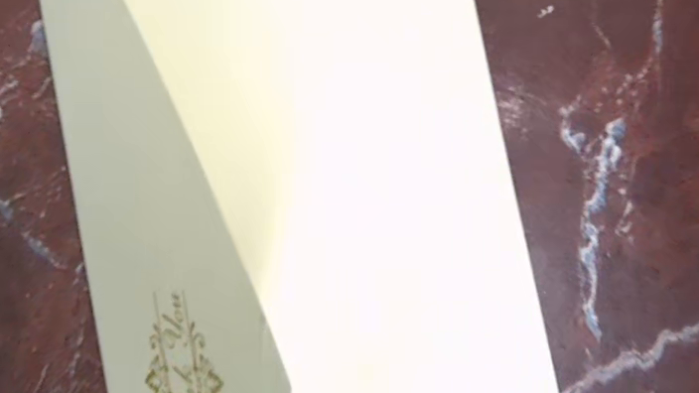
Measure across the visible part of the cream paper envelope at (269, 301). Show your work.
Physical size: about 11.1 cm
Opposite edges: (99, 335), (526, 251)
Size in the image = sqrt((526 - 99)^2 + (335 - 251)^2) = 435 px
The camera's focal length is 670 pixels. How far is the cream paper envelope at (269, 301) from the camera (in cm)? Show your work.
Depth = focal length * physical size / size in the image = 670 * 11.1 / 435 = 17.1 cm
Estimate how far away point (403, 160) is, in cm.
17.7
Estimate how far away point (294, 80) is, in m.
0.174
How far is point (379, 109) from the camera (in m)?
0.177
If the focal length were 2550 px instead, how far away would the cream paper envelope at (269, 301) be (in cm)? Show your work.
Depth = focal length * physical size / size in the image = 2550 * 11.1 / 435 = 65.1 cm
